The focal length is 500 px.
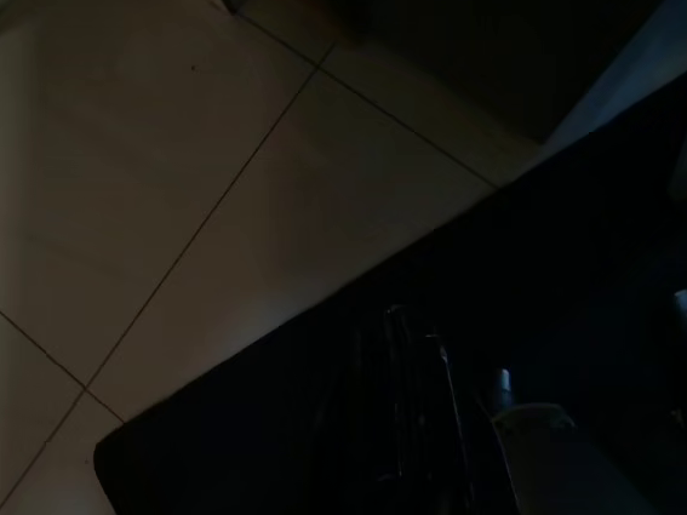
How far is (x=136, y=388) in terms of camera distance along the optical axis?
0.727 m

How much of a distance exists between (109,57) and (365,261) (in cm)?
55.7

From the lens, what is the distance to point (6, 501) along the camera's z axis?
0.740m

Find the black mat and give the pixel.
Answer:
[223,462]

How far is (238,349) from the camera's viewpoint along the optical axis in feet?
2.320

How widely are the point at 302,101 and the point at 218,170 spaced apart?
164mm

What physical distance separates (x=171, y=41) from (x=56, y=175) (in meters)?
0.289

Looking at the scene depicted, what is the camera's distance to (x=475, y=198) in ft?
2.200

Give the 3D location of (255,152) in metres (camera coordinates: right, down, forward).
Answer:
(-0.131, -0.159, 0.752)

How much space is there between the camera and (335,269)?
69.6 centimetres

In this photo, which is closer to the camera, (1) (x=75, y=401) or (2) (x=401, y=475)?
(2) (x=401, y=475)

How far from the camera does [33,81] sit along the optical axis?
85.5 centimetres

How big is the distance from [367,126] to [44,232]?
0.549 meters

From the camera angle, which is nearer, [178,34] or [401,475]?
[401,475]

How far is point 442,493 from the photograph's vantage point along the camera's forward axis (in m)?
0.066

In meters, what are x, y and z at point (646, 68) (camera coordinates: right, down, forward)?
(0.401, -0.251, 0.642)

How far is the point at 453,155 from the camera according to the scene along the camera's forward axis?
2.240 feet

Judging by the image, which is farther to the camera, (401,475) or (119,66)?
(119,66)
